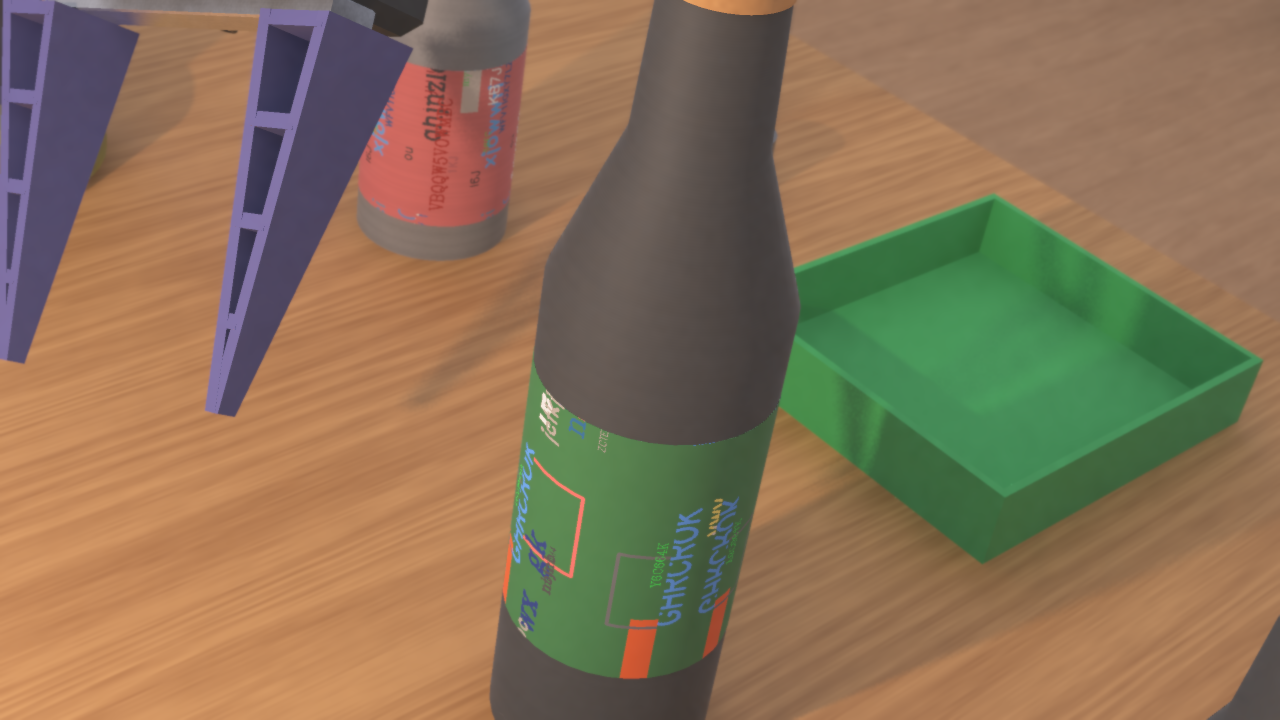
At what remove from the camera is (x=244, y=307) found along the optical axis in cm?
38.3

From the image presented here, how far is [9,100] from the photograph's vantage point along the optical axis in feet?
1.444

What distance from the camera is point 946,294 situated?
0.688 metres

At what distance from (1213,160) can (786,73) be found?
1.733 metres

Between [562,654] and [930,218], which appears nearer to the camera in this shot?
[562,654]

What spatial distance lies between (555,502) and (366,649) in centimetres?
10.3

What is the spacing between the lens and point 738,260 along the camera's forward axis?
0.390 m

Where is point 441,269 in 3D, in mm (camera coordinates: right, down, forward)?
(-73, -33, 659)

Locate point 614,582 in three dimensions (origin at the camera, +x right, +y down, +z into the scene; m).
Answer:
(-0.006, 0.053, 0.431)

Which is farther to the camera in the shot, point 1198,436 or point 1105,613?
point 1198,436

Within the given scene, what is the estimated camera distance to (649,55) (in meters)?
0.377

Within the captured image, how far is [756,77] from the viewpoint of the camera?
372 mm

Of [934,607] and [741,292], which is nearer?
[741,292]

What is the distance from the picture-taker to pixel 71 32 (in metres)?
0.436

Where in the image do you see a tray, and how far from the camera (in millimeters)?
(1001, 372), 650 millimeters

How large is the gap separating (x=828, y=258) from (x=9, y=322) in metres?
0.308

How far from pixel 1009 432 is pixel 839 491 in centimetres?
7.4

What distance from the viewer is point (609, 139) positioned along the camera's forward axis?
2.478ft
